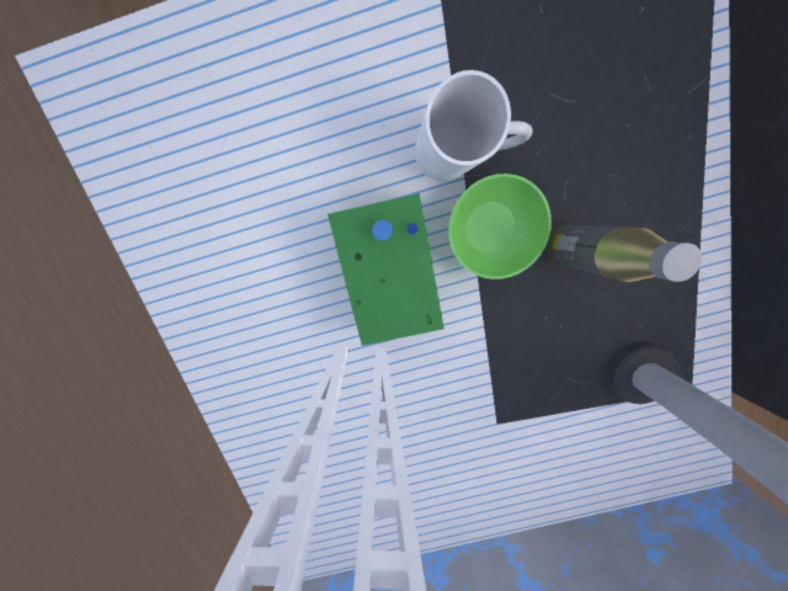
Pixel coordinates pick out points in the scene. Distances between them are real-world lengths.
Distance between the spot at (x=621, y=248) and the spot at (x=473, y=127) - 194 mm
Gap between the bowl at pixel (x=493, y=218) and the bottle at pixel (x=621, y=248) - 19 mm
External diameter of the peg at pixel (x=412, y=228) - 11 mm
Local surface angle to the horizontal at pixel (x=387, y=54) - 0 deg
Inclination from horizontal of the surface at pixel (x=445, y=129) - 0 deg
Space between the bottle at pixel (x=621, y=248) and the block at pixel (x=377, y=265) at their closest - 156 mm
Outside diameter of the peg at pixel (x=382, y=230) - 20 mm
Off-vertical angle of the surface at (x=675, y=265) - 90 deg
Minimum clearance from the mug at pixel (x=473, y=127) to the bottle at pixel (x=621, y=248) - 116 mm
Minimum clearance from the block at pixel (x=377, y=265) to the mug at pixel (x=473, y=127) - 29 mm
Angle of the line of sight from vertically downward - 14 deg
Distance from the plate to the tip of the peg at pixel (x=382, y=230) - 16 mm
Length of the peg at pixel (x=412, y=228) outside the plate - 6 mm
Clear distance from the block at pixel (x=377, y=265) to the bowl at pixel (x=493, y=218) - 27 mm
